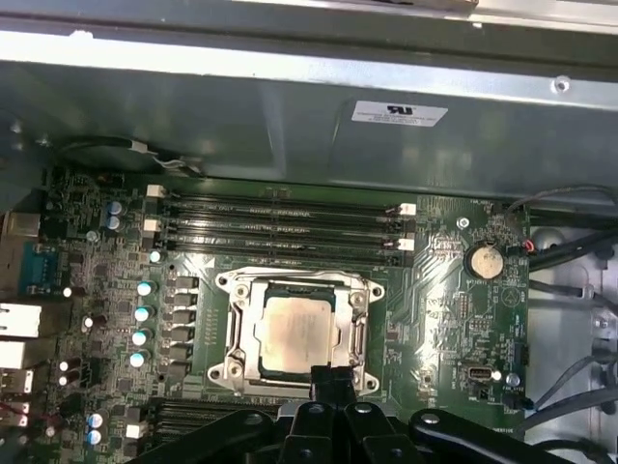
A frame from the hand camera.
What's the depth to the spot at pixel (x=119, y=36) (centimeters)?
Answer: 9.0 cm from the camera.
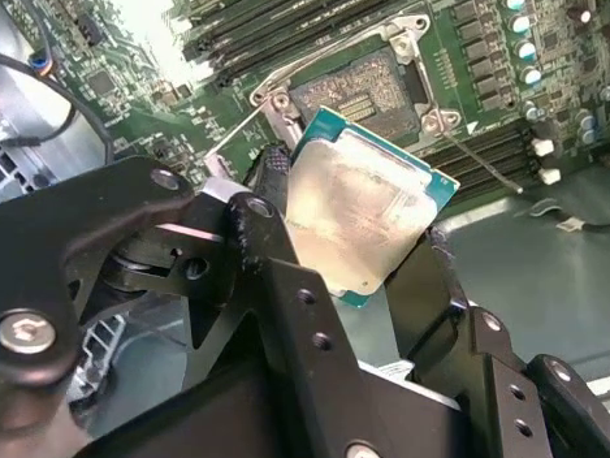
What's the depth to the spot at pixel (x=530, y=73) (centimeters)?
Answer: 26.8 cm from the camera.
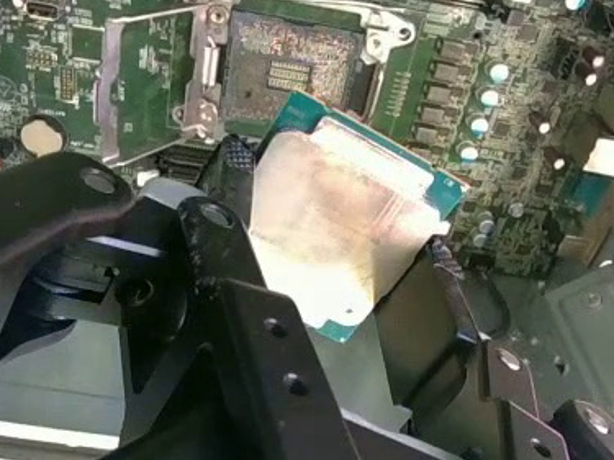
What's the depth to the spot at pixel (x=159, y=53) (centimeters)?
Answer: 29.5 cm from the camera.
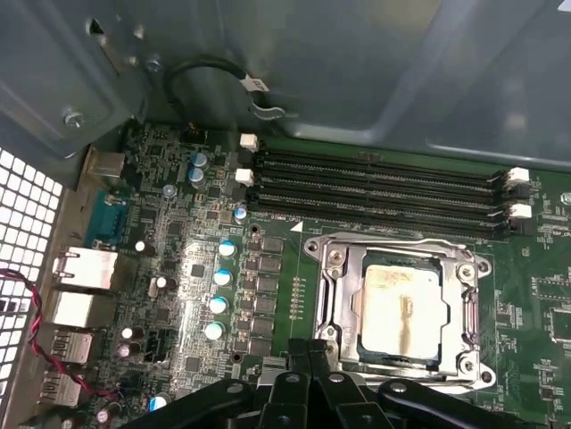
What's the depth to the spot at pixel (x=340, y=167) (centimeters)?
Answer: 20.1 cm from the camera.
